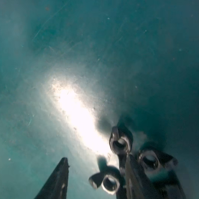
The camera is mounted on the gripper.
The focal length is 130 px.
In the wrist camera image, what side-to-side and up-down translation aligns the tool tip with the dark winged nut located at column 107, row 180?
1.1 centimetres to the right, 3.7 centimetres down
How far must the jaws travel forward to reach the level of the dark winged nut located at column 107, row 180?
1.6 centimetres
